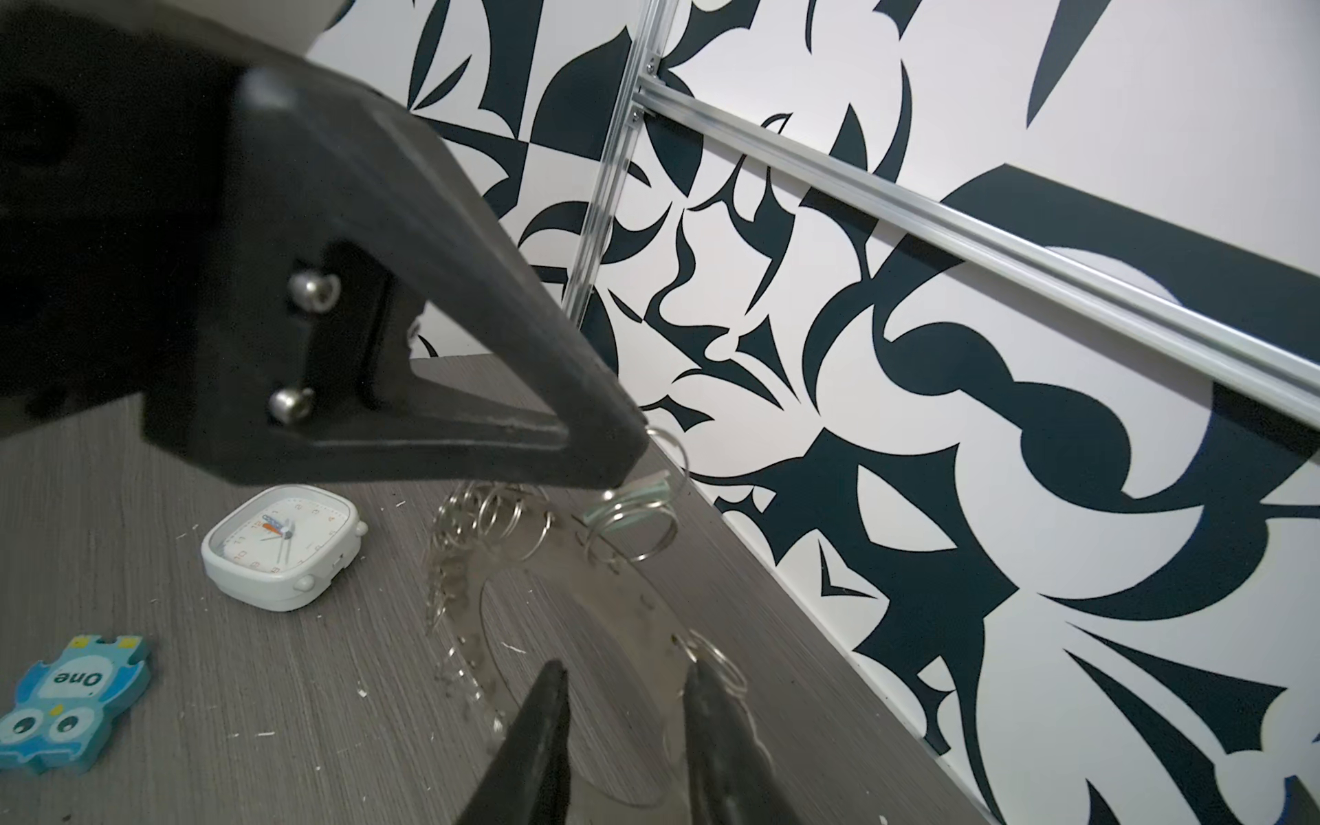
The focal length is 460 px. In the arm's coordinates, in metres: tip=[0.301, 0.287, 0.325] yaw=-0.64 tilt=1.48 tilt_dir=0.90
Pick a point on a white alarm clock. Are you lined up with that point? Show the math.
White alarm clock: at (277, 548)
Where the gripper would land if it went straight down: below the picture
Gap right in the picture ≈ -0.202 m
Gap up in the picture ≈ 0.209 m
Picture right, in the arm's axes = (cos(yaw), sin(yaw)) = (cos(-0.64), sin(-0.64)) = (0.802, -0.597)
Picture up, in the arm's axes = (-sin(yaw), cos(yaw)) = (0.597, 0.802)
Move = gap right * picture right + gap up * picture up = -0.202 * (0.802, -0.597) + 0.209 * (0.597, 0.802) = (-0.037, 0.288) m
Goal = tip + move = (0.301, 0.287) + (-0.037, 0.288) = (0.264, 0.575) m
Distance to move = sqrt((-0.037)^2 + 0.288^2) = 0.290 m
Lined up (within 0.02 m)? 0.290 >= 0.02, so no
